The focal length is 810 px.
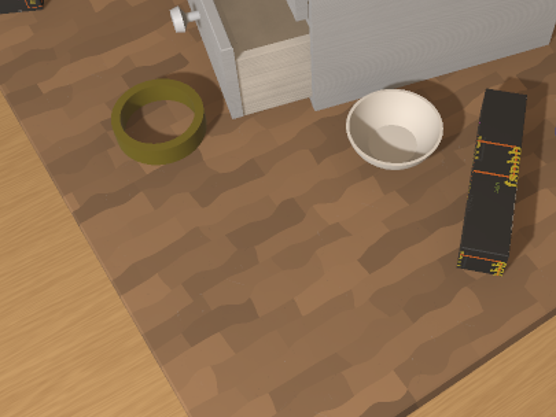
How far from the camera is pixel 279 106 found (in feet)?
2.842

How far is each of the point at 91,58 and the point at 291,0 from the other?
0.908 feet

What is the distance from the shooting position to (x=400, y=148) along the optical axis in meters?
0.822

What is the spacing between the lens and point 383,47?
809 mm

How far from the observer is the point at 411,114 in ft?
2.730

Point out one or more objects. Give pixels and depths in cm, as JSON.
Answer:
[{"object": "bowl", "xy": [394, 128], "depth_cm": 83.7}, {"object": "box", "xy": [493, 184], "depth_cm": 75.1}]

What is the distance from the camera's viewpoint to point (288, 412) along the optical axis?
69.0cm

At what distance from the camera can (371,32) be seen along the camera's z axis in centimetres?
78.5

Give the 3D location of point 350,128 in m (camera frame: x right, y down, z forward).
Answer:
(0.073, -0.081, 0.810)

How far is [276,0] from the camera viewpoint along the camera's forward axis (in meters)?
0.935

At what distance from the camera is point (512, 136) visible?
2.556 feet

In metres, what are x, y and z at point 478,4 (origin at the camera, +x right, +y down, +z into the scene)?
(0.201, -0.205, 0.800)

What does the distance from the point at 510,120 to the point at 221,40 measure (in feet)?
0.958
